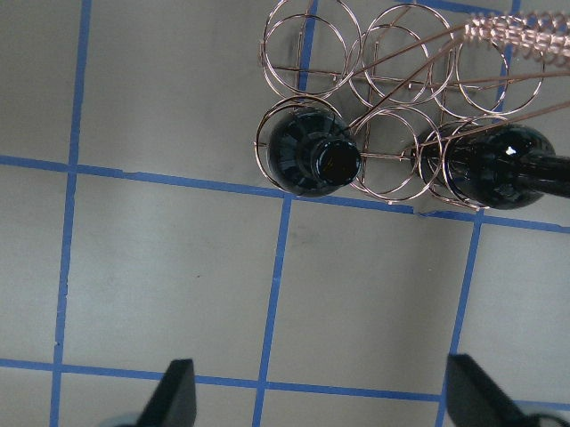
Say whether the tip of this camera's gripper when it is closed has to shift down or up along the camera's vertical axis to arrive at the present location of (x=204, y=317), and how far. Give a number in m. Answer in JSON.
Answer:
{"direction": "down", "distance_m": 0.068}

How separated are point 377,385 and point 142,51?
48.7cm

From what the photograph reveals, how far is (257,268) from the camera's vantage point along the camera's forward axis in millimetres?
491

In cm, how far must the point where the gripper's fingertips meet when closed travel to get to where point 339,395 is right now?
40.3

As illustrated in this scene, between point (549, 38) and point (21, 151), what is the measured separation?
1.620 feet

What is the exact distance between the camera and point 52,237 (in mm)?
467

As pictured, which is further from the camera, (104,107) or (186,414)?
(104,107)

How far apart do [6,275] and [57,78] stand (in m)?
0.231

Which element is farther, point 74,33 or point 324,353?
point 324,353

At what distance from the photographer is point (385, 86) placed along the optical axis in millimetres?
477

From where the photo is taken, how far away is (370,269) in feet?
1.646

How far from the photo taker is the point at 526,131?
329mm

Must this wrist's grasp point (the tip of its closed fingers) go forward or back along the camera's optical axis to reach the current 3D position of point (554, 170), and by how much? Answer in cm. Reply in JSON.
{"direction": "forward", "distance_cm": 11.6}

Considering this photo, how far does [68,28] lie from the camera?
440 mm

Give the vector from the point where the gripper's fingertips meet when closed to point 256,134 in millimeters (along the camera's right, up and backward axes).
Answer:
(-46, 141, -277)

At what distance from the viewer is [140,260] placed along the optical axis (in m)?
0.479

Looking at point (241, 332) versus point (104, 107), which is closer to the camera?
point (104, 107)

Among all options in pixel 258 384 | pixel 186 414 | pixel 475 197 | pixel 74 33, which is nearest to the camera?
pixel 186 414

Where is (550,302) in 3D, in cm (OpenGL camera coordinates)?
(33.5, -11.9, -52.7)

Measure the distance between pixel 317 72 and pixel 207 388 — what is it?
400mm

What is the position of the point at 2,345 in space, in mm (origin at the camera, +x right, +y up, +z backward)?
(-338, -158, -479)

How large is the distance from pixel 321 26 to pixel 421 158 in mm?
186

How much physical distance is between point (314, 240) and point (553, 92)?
0.338 m

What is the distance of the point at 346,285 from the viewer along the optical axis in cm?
50.2

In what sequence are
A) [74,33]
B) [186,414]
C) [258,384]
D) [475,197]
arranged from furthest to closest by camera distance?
[258,384]
[74,33]
[475,197]
[186,414]

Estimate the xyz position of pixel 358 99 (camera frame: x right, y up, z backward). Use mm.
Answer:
(75, 123, -455)

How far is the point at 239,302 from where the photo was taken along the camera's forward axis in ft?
1.621
